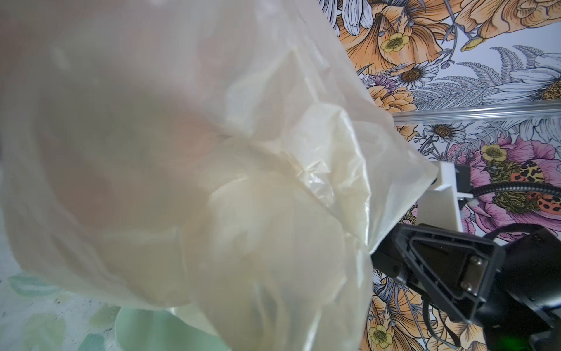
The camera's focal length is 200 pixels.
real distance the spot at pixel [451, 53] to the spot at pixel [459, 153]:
340 mm
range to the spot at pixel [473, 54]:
536 mm
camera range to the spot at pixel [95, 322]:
190 mm
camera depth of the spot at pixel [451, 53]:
546 mm
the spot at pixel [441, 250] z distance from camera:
173 mm
